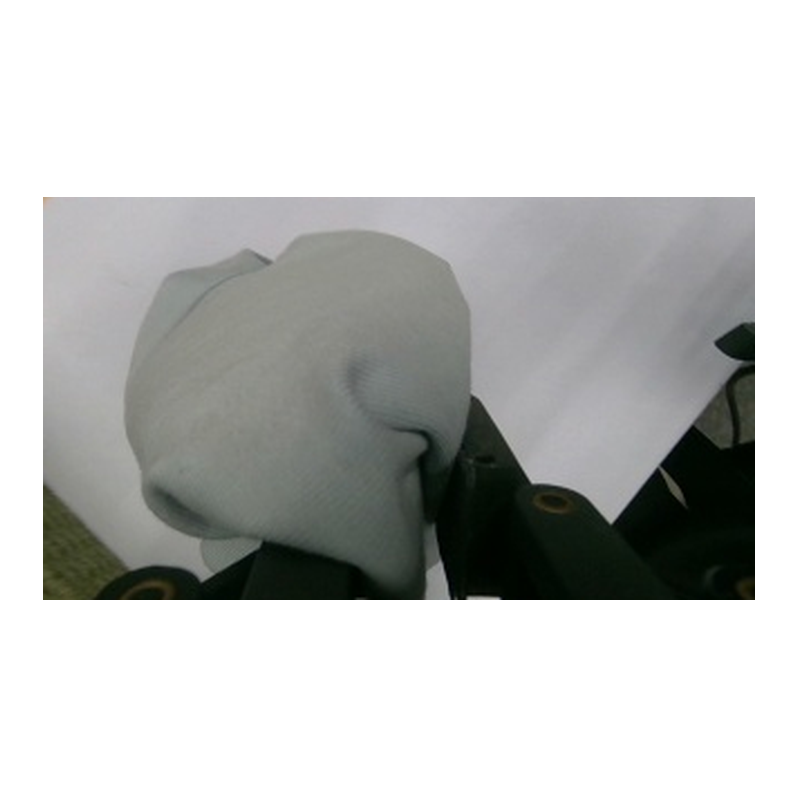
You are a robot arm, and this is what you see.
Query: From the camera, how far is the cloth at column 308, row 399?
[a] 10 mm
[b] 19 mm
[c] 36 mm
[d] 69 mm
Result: [d] 69 mm
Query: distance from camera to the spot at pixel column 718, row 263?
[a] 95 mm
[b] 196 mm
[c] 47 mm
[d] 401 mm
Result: [d] 401 mm
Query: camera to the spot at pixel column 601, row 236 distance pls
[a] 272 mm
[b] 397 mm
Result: [b] 397 mm
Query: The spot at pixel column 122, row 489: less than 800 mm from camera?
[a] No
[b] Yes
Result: [b] Yes
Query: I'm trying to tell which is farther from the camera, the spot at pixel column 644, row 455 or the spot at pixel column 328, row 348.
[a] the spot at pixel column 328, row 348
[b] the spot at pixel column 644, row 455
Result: [b] the spot at pixel column 644, row 455
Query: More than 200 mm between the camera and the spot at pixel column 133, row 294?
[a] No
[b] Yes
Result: [b] Yes
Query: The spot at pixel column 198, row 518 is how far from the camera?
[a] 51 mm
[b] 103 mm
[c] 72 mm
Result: [c] 72 mm
